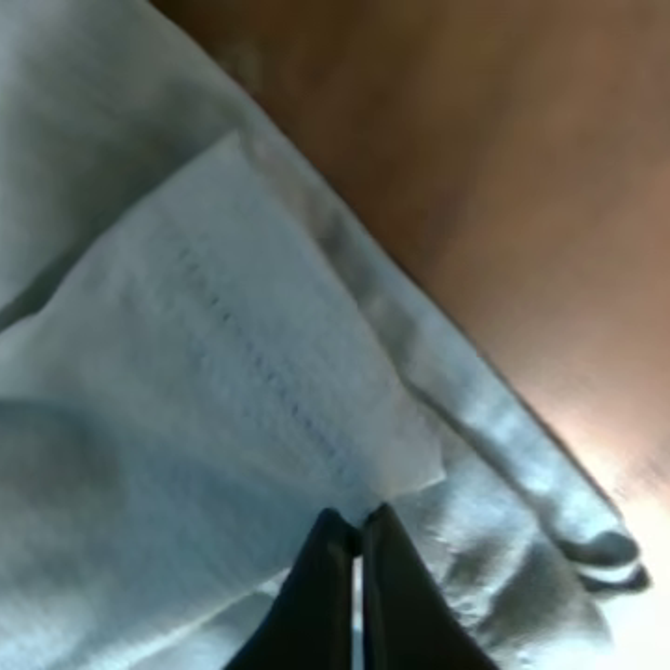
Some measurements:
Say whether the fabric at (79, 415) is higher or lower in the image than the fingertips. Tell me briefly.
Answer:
In the image, the fabric at (79, 415) appears higher than the fingertips.
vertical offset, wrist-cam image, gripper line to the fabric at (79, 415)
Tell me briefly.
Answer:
Jog 1.5 centimeters up.
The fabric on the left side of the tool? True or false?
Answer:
true
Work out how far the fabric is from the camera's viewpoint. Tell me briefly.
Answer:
The depth is 10.4 centimeters.
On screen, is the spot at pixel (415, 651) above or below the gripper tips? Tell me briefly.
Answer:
In the shot, the spot at pixel (415, 651) is below the gripper tips.
